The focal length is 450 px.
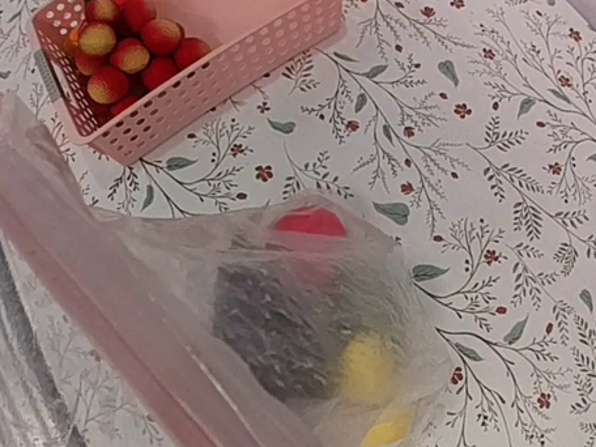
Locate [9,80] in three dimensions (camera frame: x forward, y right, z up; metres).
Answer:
(0.471, -0.372, 0.184)

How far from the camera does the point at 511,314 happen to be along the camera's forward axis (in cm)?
35.1

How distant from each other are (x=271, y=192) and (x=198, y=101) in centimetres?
11.0

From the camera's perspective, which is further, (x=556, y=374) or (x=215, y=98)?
(x=215, y=98)

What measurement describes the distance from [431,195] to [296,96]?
161 mm

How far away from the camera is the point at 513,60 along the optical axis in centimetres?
41.2

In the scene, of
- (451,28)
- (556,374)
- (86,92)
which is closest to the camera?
(556,374)

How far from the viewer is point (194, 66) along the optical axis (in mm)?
344

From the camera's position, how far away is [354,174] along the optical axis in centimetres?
39.6

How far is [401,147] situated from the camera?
1.306 feet

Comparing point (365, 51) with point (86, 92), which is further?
point (365, 51)

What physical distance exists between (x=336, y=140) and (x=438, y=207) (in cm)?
11.1

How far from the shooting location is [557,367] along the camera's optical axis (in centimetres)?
33.4

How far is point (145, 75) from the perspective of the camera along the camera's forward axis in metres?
0.398

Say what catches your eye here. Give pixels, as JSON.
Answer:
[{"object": "bag", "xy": [285, 330]}]

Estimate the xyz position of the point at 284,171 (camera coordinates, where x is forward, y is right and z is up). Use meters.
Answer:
(0.402, -0.012, 0.047)

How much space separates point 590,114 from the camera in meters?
0.390

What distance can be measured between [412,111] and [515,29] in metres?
0.172
